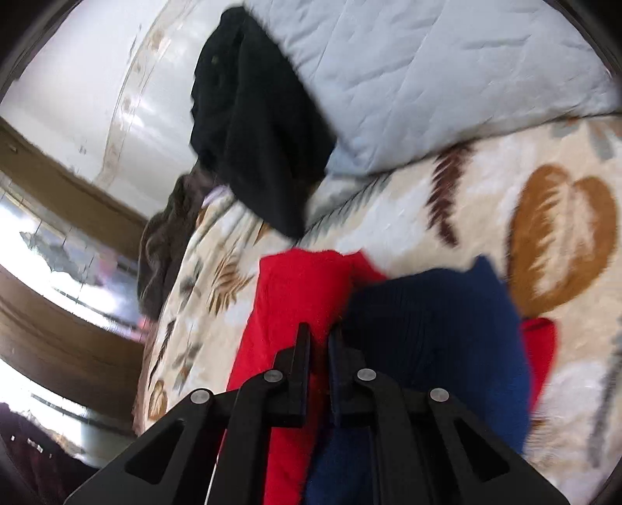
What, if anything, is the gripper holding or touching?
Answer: The gripper's fingers are at a red cloth and a navy blue cloth, though it isn't clear whether they are gripped.
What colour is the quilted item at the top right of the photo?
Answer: Light grey
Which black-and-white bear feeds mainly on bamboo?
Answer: The giant panda
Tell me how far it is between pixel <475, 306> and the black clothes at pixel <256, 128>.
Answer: 280mm
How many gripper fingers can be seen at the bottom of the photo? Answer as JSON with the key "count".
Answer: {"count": 2}
